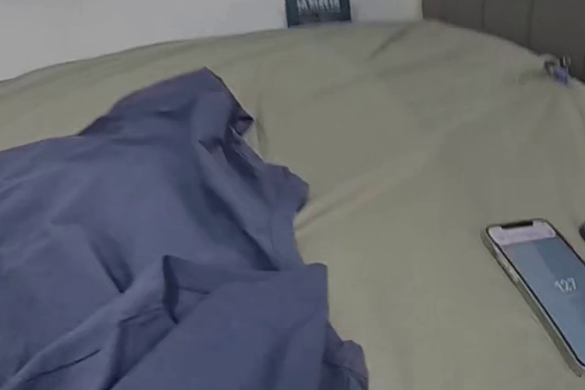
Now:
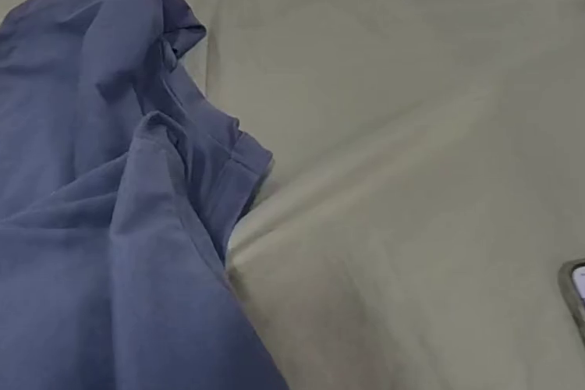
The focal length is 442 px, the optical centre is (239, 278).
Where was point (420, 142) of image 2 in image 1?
[394, 175]
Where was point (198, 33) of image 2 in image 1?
[248, 121]
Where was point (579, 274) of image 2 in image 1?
[492, 230]
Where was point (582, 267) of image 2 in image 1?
[493, 227]
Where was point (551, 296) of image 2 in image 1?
[476, 243]
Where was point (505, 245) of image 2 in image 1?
[447, 221]
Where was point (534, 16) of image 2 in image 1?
[477, 93]
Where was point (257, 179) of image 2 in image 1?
[302, 197]
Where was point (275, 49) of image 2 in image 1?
[302, 130]
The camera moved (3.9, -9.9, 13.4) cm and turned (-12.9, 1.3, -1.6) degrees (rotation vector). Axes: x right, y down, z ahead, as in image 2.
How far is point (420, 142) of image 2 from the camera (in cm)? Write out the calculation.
Same point in image 1: (394, 175)
Lens distortion: too large to triangulate
Depth ~ 21.9 cm
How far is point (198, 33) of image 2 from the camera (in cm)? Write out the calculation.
Same point in image 1: (248, 121)
Lens distortion: too large to triangulate
Depth ~ 30.8 cm
